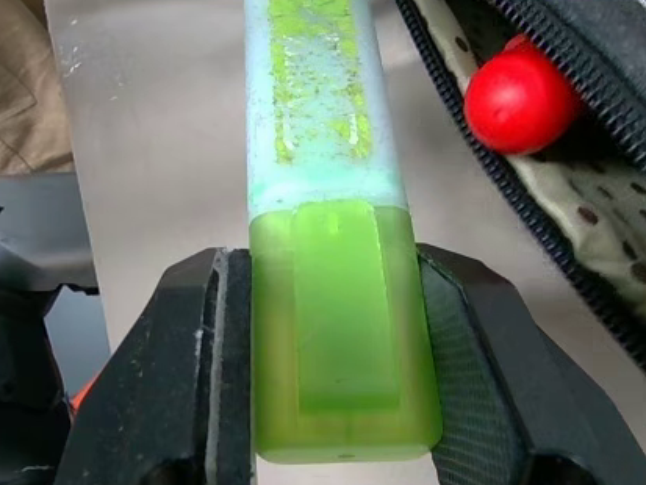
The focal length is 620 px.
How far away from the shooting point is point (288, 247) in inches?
3.47

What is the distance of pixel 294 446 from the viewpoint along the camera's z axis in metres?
0.078

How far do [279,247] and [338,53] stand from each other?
0.042 metres

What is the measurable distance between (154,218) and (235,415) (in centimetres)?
17.5

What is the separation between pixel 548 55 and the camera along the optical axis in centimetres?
10.3

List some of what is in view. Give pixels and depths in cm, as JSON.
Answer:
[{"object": "highlighter", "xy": [329, 188], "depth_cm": 9.5}, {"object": "red marker", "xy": [523, 94], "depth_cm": 10.7}]

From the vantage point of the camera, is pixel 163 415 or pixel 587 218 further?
pixel 587 218

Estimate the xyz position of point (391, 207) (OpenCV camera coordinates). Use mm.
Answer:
(10, -5, 94)

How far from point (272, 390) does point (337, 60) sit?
6.1 centimetres

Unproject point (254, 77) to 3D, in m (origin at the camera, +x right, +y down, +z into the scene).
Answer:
(-0.012, -0.030, 0.109)

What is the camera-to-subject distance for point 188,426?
2.37 inches

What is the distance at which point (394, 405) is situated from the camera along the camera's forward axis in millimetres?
78

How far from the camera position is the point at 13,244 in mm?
391

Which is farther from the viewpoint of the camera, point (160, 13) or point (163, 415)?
point (160, 13)

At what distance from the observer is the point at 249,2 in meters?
0.120

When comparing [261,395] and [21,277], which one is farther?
[21,277]

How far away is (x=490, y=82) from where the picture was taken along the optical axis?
0.368ft
